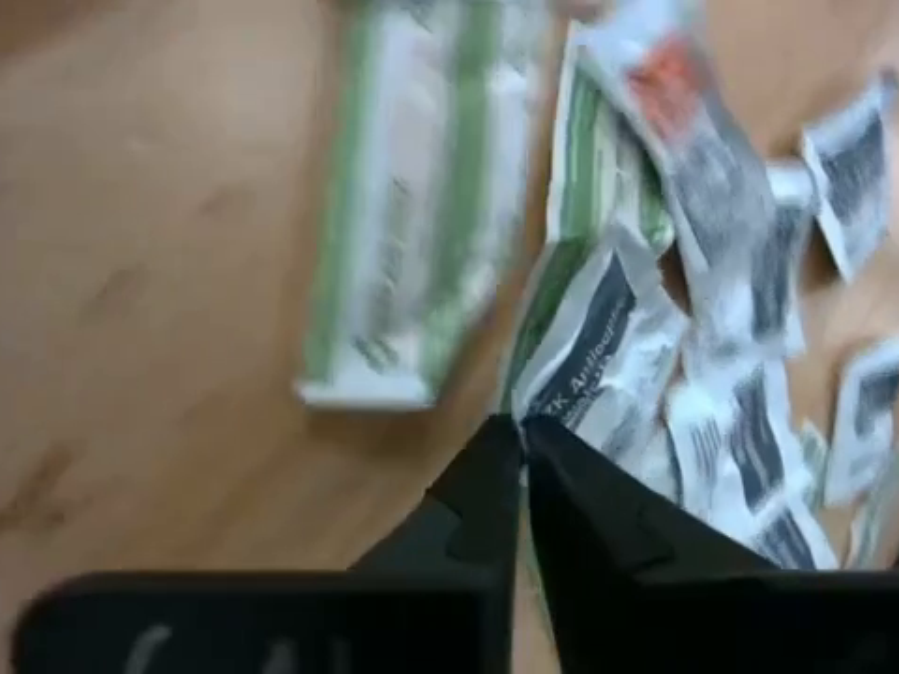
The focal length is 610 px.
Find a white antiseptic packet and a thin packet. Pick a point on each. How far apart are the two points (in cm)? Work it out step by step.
White antiseptic packet: pixel (875, 371), depth ≈ 21.3 cm
Thin packet: pixel (643, 57), depth ≈ 11.3 cm
Gap in the image plane ≈ 12.9 cm
Depth gap = 21.3 - 11.3 = 10.0 cm
Distance = √(gap in the image plane² + depth gap²) = √(12.9² + 10.0²) = 16.3 cm
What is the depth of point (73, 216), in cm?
6.6
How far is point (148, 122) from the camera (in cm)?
6.9
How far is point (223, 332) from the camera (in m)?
0.078
